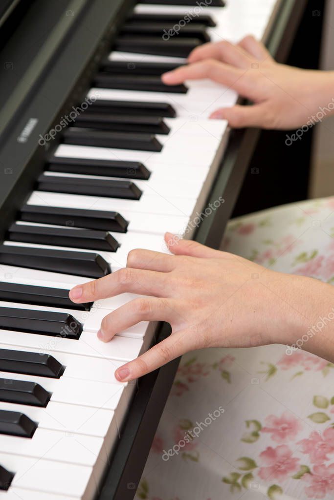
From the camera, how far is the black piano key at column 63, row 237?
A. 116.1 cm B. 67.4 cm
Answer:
B.
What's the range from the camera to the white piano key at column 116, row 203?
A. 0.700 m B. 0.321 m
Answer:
A.
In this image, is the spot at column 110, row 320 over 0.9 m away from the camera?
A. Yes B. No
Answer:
B.
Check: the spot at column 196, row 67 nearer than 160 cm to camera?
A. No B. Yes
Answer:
B.
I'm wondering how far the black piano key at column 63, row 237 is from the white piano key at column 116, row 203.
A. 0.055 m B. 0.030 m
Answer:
A.
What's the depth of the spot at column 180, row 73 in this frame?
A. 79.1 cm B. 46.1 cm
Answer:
A.
